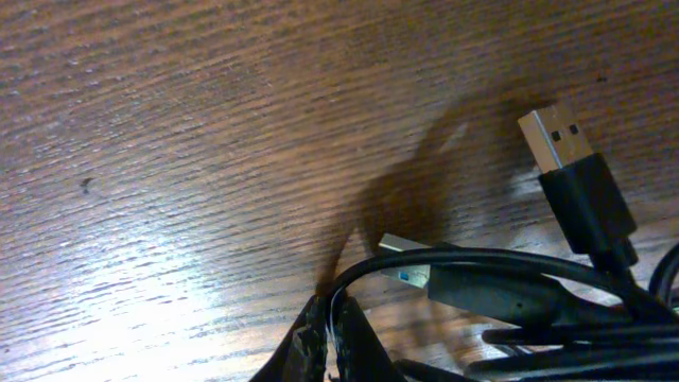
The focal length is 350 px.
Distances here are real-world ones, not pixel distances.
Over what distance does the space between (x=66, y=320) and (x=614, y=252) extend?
13.8 centimetres

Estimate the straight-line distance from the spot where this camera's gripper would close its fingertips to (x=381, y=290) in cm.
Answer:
1.4

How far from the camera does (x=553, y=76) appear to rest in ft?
0.242

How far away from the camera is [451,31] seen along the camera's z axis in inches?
2.71

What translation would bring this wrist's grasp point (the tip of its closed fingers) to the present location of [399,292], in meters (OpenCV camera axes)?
(0.018, -0.005, 0.002)

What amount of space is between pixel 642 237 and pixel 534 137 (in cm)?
5.3

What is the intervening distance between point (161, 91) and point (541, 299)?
0.093 meters

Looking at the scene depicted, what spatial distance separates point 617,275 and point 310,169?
0.068 m

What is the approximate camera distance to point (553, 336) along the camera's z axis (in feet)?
0.239

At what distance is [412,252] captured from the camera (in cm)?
8.2

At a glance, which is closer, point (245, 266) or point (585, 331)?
point (585, 331)

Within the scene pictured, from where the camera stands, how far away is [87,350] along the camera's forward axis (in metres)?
0.102

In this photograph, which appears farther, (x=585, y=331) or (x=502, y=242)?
(x=502, y=242)

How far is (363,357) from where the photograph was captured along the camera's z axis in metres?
0.062

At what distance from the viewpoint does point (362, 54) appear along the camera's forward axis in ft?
0.230

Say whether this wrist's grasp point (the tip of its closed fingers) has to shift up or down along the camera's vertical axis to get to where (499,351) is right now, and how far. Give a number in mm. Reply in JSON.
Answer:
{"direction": "down", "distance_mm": 18}

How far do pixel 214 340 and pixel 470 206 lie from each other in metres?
0.083

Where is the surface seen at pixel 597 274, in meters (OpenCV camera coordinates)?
(0.053, 0.017, 0.070)

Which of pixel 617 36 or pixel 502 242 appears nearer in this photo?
pixel 617 36

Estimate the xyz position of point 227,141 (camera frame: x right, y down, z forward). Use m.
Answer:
(-0.025, -0.011, 0.076)

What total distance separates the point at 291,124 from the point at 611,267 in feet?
0.241

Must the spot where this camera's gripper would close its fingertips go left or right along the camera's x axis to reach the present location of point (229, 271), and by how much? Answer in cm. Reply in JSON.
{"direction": "left", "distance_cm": 2.9}

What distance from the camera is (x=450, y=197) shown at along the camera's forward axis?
0.280ft

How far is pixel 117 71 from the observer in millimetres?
69

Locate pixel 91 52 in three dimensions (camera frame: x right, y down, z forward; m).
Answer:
(-0.049, -0.027, 0.067)
